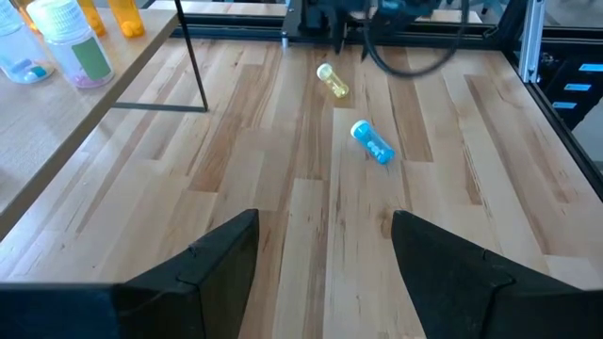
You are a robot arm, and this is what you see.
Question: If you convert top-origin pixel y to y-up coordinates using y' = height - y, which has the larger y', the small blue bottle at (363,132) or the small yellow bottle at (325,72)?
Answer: the small yellow bottle

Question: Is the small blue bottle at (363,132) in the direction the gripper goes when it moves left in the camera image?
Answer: no

